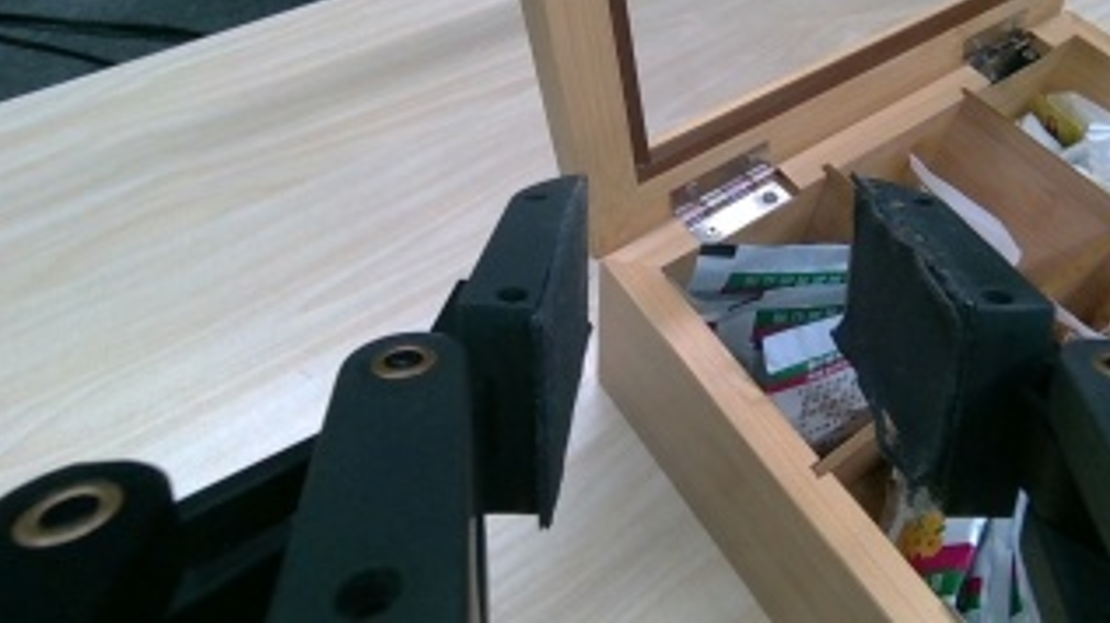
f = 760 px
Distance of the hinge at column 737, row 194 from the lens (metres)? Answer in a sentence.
The camera is 0.233 m from the hinge at column 737, row 194.
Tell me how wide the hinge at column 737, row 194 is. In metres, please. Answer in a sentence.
I'd put it at 0.018 m.
